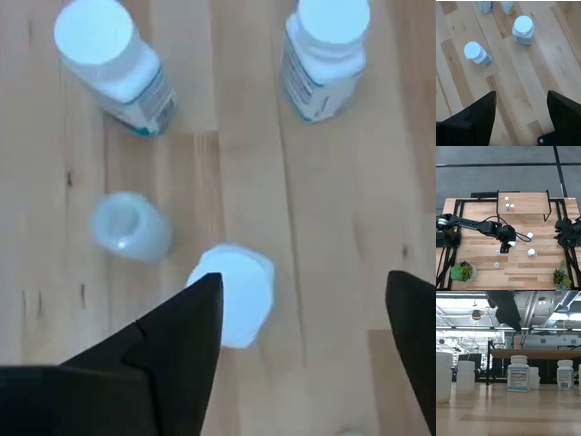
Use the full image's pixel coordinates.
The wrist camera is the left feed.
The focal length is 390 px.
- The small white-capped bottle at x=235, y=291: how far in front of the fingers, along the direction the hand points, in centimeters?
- Something like 6 cm.
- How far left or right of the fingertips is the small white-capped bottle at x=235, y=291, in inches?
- 1 in left.
